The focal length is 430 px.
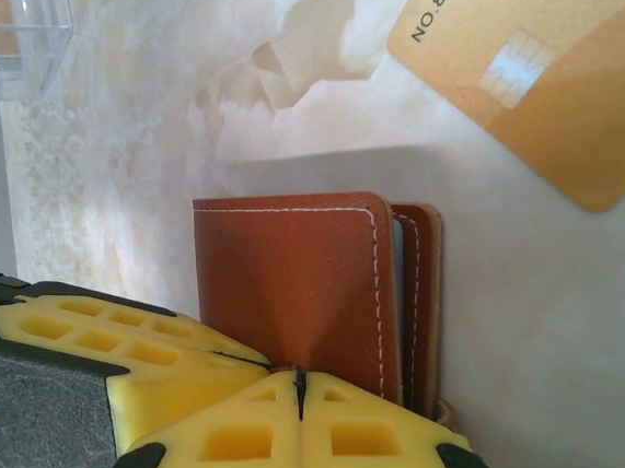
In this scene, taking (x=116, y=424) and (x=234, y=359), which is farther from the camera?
(x=234, y=359)

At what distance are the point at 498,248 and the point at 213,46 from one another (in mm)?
112

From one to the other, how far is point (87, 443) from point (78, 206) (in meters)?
0.24

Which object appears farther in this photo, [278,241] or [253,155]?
[253,155]

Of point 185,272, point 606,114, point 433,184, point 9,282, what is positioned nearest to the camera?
point 606,114

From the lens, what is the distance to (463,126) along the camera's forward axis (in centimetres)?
8.2

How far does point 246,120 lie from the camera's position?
13.2 cm

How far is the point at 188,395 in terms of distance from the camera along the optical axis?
86 mm

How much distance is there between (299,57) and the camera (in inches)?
4.42

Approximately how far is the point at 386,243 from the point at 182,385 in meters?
0.05

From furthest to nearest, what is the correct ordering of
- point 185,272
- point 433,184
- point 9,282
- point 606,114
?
point 185,272 → point 9,282 → point 433,184 → point 606,114

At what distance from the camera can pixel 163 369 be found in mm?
88

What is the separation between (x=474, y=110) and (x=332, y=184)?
39 mm

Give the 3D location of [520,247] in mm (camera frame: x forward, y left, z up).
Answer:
(76, -37, -2)

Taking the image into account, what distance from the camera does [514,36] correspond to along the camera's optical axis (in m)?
0.07

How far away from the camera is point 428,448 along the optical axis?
0.06 meters

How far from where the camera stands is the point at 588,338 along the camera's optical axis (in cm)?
7.0

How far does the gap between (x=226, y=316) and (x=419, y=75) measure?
0.08 meters

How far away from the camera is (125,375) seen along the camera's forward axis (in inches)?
3.15

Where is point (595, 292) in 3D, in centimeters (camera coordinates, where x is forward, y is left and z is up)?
(6.9, -4.5, -0.9)

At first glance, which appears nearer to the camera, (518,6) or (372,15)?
(518,6)

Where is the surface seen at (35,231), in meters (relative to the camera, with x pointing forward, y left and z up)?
(0.390, 0.257, 0.003)
